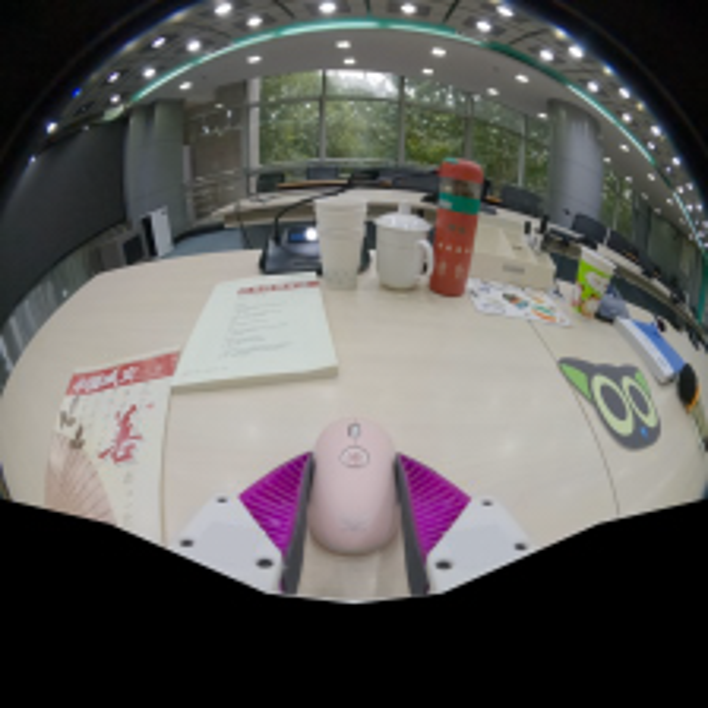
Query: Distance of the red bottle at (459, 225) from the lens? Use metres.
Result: 0.356 m
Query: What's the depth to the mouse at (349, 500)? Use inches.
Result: 5.0 in
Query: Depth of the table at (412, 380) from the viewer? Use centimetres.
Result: 27.4 cm
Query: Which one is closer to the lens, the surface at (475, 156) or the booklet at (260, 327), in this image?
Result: the booklet at (260, 327)
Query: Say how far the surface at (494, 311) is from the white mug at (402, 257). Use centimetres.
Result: 16.8 cm
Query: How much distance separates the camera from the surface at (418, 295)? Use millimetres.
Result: 425 mm
